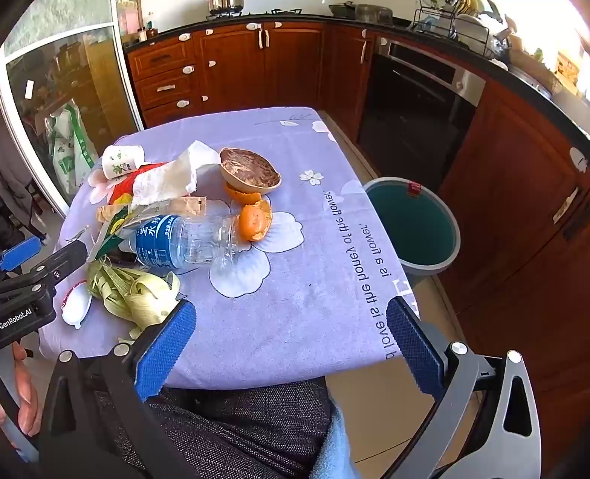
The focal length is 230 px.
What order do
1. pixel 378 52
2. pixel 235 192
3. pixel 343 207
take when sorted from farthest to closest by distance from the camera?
pixel 378 52
pixel 343 207
pixel 235 192

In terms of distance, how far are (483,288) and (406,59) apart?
81.1cm

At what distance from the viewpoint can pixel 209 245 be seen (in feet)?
0.739

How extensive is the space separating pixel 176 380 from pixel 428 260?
0.544 metres

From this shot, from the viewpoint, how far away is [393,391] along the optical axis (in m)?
0.579

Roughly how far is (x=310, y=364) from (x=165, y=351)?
0.565 ft

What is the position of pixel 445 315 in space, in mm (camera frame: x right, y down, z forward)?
(562, 284, 698)

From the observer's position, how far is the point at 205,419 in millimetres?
168

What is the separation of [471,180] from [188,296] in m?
0.713

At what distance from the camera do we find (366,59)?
77.9 centimetres

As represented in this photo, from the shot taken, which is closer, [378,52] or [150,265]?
[150,265]

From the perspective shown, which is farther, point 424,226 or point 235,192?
point 424,226

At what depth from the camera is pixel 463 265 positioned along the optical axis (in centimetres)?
58.6

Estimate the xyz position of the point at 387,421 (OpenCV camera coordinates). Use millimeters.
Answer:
(293, 576, 519)

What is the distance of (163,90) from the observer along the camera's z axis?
1.035 metres

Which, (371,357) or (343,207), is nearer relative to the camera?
(371,357)

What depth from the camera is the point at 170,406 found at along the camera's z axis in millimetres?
173

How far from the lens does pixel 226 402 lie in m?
0.198

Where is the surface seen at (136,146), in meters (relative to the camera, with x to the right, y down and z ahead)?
(-0.325, -0.190, 0.365)

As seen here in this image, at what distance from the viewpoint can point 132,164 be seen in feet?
1.192

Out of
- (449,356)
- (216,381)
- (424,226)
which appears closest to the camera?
(449,356)

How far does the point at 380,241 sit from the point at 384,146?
787mm

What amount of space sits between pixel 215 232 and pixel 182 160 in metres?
0.119
